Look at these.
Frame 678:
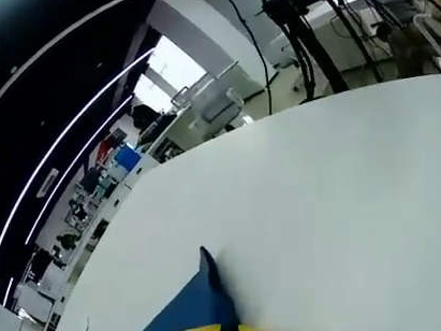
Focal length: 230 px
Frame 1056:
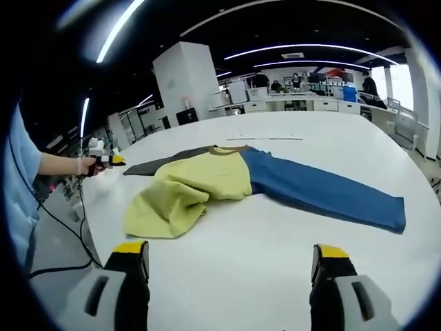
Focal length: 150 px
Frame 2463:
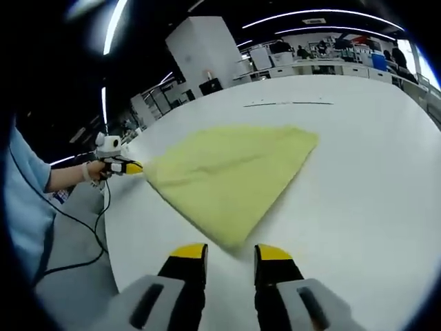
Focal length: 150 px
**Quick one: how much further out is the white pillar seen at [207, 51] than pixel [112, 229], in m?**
About 1.59 meters.

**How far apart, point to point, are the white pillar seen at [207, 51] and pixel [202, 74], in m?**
About 0.54 meters.

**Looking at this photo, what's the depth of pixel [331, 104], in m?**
About 0.27 meters.

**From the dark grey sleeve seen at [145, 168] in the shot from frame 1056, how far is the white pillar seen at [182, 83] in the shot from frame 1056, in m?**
About 2.53 meters.

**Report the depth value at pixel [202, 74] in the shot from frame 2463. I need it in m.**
About 2.31 meters.

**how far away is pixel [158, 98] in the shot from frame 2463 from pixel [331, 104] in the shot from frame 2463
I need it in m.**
About 6.09 meters.

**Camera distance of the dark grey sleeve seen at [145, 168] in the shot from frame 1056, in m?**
About 0.52 meters.

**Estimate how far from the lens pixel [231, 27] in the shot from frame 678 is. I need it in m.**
About 3.48 meters.

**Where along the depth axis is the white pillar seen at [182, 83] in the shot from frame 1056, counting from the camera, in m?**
About 2.27 meters.

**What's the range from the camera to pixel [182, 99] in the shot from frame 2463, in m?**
About 4.73 meters.

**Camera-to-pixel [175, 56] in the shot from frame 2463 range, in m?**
About 2.29 meters.

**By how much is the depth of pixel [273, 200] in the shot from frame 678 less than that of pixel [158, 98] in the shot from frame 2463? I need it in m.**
4.50 meters.

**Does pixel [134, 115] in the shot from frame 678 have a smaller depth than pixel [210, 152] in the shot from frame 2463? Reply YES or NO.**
NO.

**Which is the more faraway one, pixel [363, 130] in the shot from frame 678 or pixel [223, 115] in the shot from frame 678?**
Pixel [223, 115] in the shot from frame 678.

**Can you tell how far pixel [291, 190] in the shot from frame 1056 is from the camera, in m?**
About 0.23 meters.

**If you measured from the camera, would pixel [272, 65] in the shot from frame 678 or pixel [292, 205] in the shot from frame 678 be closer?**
Pixel [292, 205] in the shot from frame 678.

